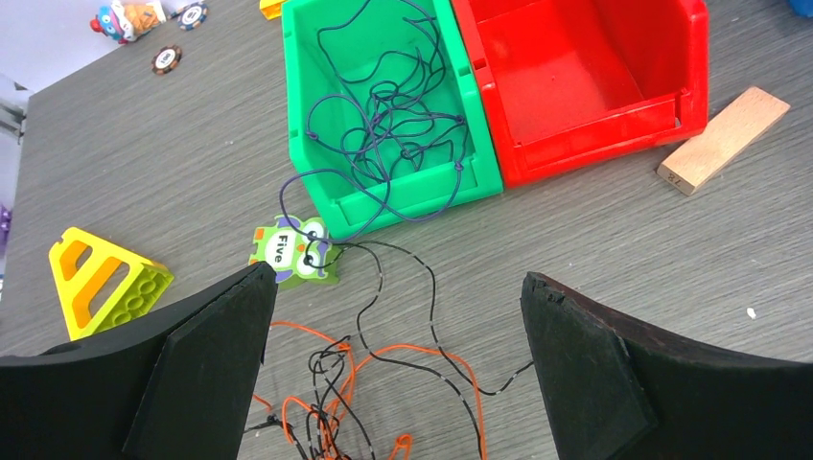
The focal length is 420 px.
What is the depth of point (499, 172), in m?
0.26
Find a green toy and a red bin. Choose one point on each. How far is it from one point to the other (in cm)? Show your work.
Green toy: pixel (280, 243), depth: about 31.1 cm
Red bin: pixel (591, 66), depth: about 30.5 cm
Gap across the image: about 26.6 cm
Depth gap = 31.1 - 30.5 = 0.6 cm
Distance = sqrt(gap across the image^2 + depth gap^2) = sqrt(26.6^2 + 0.6^2) = 26.6 cm
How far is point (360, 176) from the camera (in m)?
0.32
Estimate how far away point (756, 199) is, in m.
0.24
